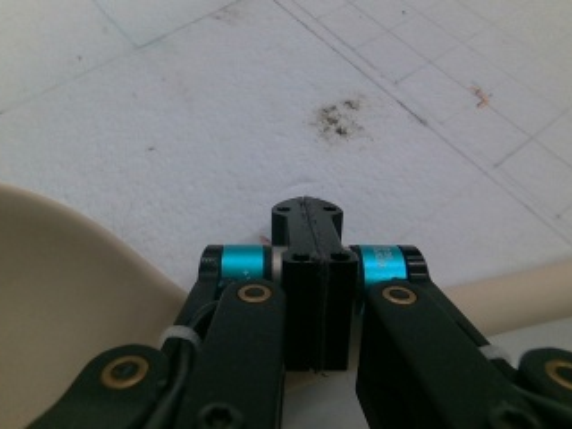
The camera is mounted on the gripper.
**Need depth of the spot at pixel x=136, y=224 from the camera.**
From the lens, the spot at pixel x=136, y=224 is about 4.7in away.

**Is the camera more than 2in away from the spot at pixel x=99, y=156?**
yes

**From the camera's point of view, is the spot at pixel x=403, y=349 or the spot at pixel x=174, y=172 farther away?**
Between the spot at pixel x=174, y=172 and the spot at pixel x=403, y=349, the greater distance from the camera belongs to the spot at pixel x=174, y=172.

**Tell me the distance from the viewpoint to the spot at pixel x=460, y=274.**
The camera sees the spot at pixel x=460, y=274 at a depth of 4.5in.

